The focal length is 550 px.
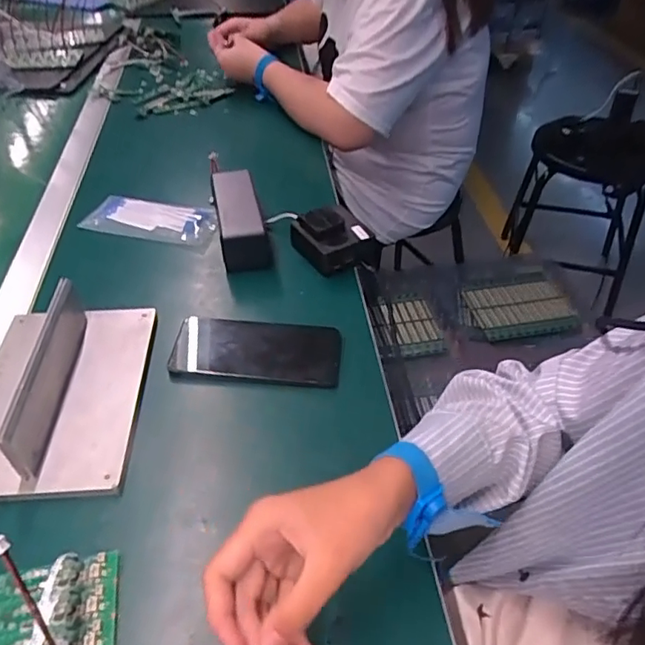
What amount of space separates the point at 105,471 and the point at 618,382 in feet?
1.215

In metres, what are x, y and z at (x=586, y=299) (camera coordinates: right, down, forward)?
(0.701, -0.062, 1.457)

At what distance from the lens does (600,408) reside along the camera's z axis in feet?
1.181

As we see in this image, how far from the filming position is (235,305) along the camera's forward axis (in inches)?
22.70

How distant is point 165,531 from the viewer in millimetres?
402

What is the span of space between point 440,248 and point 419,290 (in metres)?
0.322

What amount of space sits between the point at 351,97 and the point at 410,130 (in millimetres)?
221

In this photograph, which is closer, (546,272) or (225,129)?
(225,129)

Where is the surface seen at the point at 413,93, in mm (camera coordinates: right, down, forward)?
(142, -357, 856)

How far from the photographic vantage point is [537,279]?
1138 mm

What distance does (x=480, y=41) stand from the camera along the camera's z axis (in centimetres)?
97.0

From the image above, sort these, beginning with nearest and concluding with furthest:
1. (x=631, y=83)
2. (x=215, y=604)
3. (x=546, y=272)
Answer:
(x=215, y=604), (x=546, y=272), (x=631, y=83)

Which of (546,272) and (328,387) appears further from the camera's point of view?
(546,272)

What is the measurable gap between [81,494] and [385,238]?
77.3 cm

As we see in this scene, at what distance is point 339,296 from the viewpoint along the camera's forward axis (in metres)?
0.556

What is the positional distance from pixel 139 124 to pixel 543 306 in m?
0.794

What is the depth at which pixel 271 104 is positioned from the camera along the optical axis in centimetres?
87.4

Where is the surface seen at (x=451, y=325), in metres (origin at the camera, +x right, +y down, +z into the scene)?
(0.242, 0.006, 1.027)

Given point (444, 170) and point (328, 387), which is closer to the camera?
point (328, 387)

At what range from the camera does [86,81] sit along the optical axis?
1000 millimetres

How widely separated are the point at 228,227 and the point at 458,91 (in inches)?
22.23

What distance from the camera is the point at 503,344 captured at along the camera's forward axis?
1007mm

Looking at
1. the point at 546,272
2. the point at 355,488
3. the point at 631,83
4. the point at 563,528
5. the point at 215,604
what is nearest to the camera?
the point at 215,604
